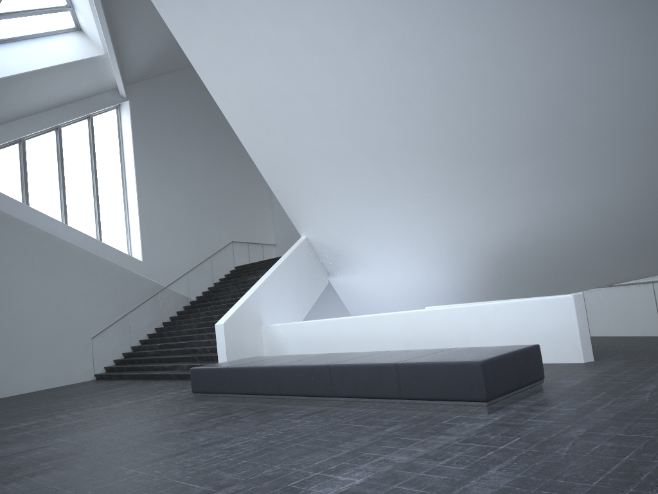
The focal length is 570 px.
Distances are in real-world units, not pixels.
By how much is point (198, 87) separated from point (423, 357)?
20.1 meters

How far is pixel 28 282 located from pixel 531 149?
13.7 m

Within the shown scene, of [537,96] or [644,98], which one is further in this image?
[537,96]

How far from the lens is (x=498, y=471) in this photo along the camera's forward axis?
4.15 metres

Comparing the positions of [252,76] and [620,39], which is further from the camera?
[252,76]

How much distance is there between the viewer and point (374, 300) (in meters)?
19.9

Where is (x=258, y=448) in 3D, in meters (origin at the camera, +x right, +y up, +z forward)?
(-0.71, -2.04, 5.77)

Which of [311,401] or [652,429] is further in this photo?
[311,401]

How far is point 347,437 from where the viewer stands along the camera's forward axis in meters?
5.82

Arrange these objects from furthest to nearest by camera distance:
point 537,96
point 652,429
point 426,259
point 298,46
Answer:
point 426,259, point 298,46, point 537,96, point 652,429

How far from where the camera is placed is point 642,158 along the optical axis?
933 centimetres

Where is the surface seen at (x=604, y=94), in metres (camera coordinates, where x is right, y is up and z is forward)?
(4.22, 2.33, 8.72)

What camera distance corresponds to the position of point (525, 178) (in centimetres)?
1110

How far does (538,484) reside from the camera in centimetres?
379

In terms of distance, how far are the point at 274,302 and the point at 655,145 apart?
9869 mm

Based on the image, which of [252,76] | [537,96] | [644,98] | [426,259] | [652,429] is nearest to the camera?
[652,429]

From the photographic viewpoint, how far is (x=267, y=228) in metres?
27.2

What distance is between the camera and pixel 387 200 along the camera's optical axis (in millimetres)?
14252

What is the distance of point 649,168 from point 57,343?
15.6 metres

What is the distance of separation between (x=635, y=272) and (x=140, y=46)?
1613cm

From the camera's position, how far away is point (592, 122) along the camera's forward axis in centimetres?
925

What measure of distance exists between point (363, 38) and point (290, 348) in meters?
7.39

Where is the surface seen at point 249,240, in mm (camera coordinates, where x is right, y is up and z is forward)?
(-3584, 276, 25734)
